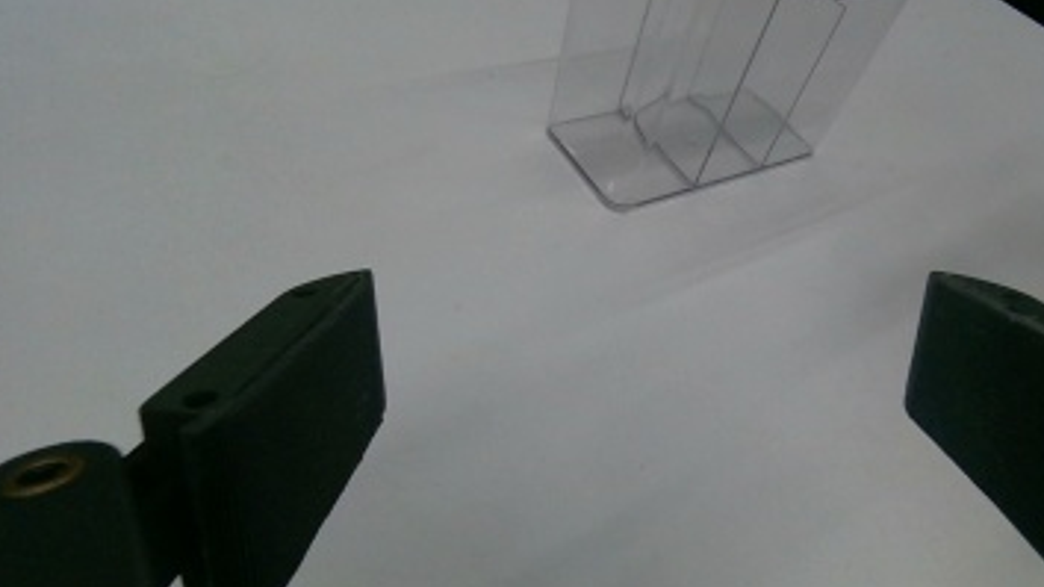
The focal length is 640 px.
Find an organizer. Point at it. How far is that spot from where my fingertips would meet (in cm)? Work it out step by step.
Where the fingertips would meet: pixel (661, 309), depth ≈ 11.2 cm
Organizer: pixel (724, 36), depth ≈ 21.3 cm
Ahead = object depth − fingertip depth = 21.3 − 11.2 = 10.1 cm
Right of the fingertips ≈ 3.0 cm
Down from the fingertips ≈ -8.9 cm
Total distance = √(ahead² + right² + down²) = √(10.1² + 3.0² + (-8.9)²) = 13.8 cm
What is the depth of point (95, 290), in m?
0.19
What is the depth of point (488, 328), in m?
0.21
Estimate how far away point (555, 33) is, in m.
0.34
